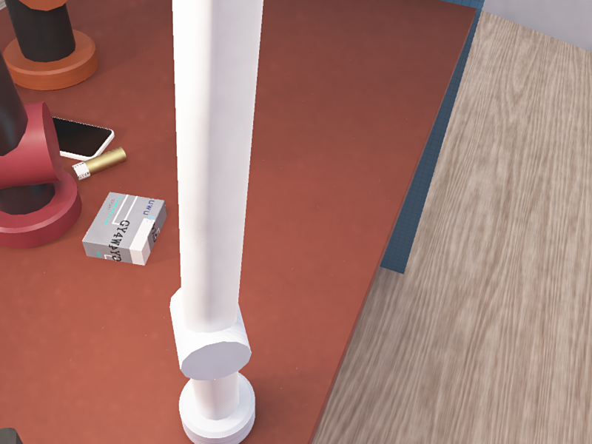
Which of these two is further from the camera: pixel x=460, y=190, the box located at x=125, y=229?
pixel x=460, y=190

Report the depth value at pixel x=490, y=347. Report lengths in m.
around 1.639 m

Compare pixel x=350, y=415 with the battery located at x=99, y=163: which one is closer to the camera?
the battery located at x=99, y=163

Checking: how far is pixel x=445, y=194 from my camera right now? Report lengths in m.
around 2.060 m

